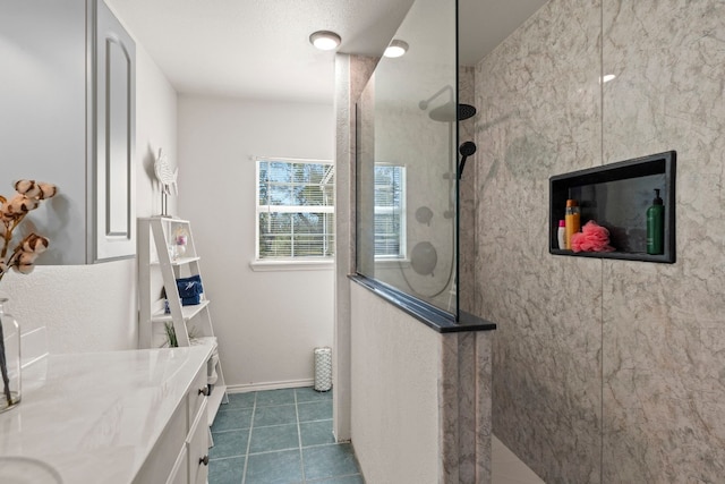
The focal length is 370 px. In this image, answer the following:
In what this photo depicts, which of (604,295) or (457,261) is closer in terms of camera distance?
(457,261)

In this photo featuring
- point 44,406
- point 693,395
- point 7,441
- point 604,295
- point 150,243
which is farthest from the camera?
point 150,243

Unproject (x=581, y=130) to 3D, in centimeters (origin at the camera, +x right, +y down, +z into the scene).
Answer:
(101, -51, 170)

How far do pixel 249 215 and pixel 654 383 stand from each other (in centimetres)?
281

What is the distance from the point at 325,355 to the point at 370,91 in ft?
6.93

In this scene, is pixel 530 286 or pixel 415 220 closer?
pixel 415 220

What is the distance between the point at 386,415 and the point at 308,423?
1.29 meters

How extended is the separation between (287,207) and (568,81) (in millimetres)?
2262

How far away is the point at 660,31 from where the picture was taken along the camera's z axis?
4.34 feet

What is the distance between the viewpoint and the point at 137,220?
222 centimetres

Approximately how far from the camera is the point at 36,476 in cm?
72

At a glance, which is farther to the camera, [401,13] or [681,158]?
[401,13]

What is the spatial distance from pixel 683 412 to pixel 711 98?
3.37 ft

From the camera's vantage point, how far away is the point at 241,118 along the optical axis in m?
3.11

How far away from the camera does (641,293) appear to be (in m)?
1.42

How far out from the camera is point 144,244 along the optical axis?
2.33m

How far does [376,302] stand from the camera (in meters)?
1.73

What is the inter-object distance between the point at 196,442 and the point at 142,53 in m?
2.20

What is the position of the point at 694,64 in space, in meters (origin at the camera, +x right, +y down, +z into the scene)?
(1.09, -0.58, 1.21)

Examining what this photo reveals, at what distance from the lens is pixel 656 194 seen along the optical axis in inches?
54.5

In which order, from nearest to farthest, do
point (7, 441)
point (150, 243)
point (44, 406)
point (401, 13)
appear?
point (7, 441)
point (44, 406)
point (401, 13)
point (150, 243)

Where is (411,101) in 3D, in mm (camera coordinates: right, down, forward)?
(193, -550, 1452)

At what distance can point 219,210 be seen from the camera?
122 inches
